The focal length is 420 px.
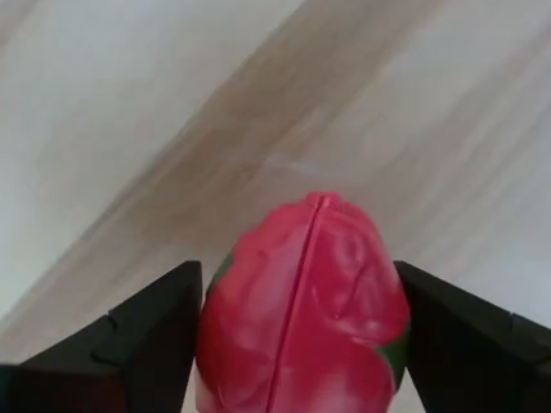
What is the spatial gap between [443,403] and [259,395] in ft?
0.12

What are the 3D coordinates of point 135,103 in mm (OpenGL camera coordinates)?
(-35, 26, -102)

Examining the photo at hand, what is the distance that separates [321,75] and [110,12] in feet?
0.17

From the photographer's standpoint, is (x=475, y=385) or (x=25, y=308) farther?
(x=25, y=308)

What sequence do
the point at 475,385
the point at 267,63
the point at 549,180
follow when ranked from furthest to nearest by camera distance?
the point at 549,180, the point at 267,63, the point at 475,385

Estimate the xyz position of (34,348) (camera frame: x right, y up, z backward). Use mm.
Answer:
(-74, -44, -124)

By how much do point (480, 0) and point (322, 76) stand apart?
0.140 ft

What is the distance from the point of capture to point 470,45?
4.23 inches

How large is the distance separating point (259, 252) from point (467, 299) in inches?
1.64

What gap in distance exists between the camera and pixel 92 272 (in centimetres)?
11.7

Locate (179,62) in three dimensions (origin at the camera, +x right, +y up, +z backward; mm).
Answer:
(-23, 35, -100)

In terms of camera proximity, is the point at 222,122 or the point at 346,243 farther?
the point at 222,122

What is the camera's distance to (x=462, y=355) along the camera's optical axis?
74 mm

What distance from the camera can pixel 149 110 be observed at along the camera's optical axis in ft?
0.34

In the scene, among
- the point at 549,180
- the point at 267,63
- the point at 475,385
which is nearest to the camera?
the point at 475,385

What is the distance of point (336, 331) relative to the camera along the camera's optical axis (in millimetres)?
80

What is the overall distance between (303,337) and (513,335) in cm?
3.5

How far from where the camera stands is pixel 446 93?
0.11 m

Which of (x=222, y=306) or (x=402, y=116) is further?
(x=402, y=116)

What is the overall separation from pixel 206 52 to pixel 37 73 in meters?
0.04

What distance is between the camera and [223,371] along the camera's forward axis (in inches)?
3.19

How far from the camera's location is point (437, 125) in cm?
11.4

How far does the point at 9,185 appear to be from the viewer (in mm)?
106
